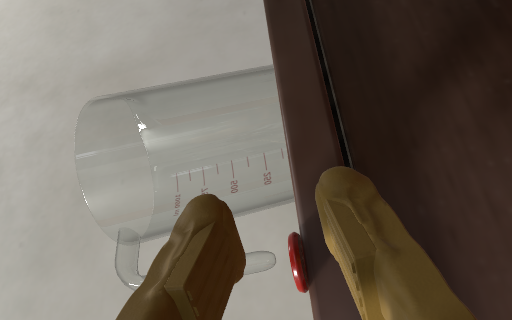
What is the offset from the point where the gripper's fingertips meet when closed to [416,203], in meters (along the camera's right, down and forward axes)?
(0.055, -0.003, 0.029)

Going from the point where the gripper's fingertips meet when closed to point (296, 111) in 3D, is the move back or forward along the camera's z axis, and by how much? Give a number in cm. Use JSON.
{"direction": "forward", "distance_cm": 5.0}

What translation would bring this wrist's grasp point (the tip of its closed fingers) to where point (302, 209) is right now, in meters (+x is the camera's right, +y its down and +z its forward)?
(0.010, -0.001, 0.026)

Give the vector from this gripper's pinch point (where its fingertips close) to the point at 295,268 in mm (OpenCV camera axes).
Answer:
(6, 17, 7)

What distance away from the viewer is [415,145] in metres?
0.175

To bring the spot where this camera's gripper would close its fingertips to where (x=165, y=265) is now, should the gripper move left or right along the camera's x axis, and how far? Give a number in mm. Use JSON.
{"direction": "left", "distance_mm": 31}

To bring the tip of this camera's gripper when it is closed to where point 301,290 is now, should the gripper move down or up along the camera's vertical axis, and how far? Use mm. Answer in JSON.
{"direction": "down", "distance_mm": 25}

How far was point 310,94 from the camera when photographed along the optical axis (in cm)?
18.7

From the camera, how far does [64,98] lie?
35.51 inches

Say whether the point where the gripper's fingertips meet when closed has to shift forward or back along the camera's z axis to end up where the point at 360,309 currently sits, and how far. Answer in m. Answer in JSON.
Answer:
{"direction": "back", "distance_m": 0.034}

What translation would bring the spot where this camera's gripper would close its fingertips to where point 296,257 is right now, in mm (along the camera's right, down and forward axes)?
(6, 13, 8)

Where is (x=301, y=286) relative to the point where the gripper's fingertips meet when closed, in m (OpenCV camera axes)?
(0.008, 0.023, 0.009)

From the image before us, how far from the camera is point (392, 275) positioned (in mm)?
87

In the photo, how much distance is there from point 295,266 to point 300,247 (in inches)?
0.41

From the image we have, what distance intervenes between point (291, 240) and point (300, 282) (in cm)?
1.4

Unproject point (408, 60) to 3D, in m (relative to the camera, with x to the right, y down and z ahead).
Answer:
(0.072, -0.047, 0.198)

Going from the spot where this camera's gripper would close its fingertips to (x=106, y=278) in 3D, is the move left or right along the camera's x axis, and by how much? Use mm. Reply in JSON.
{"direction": "left", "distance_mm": 242}

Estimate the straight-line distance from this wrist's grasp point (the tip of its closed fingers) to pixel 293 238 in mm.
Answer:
16

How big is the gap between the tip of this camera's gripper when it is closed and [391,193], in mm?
57
